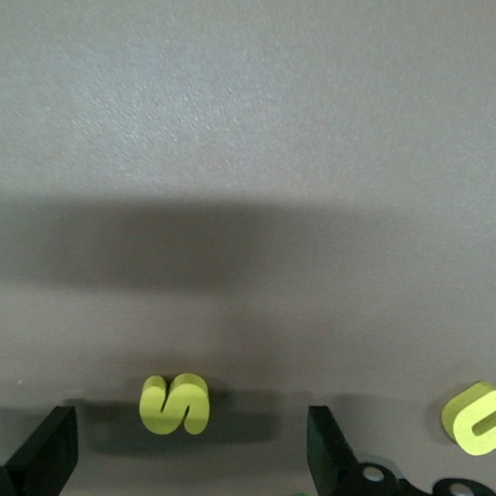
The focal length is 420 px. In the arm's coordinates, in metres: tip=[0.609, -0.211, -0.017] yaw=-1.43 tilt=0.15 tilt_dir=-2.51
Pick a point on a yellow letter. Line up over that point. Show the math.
Yellow letter: pixel (164, 410)
Going straight down, the gripper lands at: (192, 417)
Offset right in the image ≈ -0.009 m
Offset up in the image ≈ 0.014 m
Image right, in the arm's axes = (cos(yaw), sin(yaw)) = (cos(-1.43), sin(-1.43)) = (0.140, -0.990)
Image up, in the arm's axes = (-sin(yaw), cos(yaw)) = (0.990, 0.140)
Move = offset right * image right + offset up * image up = -0.009 * (0.140, -0.990) + 0.014 * (0.990, 0.140) = (0.013, 0.011) m
Goal = tip + move = (0.609, -0.211) + (0.013, 0.011) = (0.622, -0.200) m
Length of the move = sqrt(0.013^2 + 0.011^2) = 0.017 m
Lined up before the move (within 0.02 m)? 0.017 < 0.02, so yes
